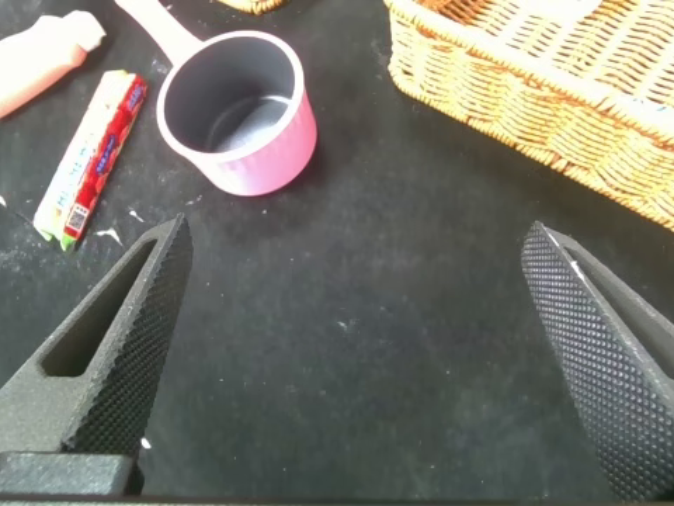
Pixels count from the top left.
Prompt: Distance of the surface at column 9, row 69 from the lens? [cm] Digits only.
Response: 34.1

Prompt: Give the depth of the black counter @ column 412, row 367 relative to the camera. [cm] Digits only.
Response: 24.3

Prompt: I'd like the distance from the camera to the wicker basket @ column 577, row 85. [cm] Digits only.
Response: 20.3

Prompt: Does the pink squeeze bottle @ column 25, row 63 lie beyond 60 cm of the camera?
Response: Nope.

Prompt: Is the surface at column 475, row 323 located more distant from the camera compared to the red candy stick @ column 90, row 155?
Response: Nope.

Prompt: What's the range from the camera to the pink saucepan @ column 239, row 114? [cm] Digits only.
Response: 31.5

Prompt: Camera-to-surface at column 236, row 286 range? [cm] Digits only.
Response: 27.7

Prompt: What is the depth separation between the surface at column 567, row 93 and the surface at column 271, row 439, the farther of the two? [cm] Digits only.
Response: 3.8

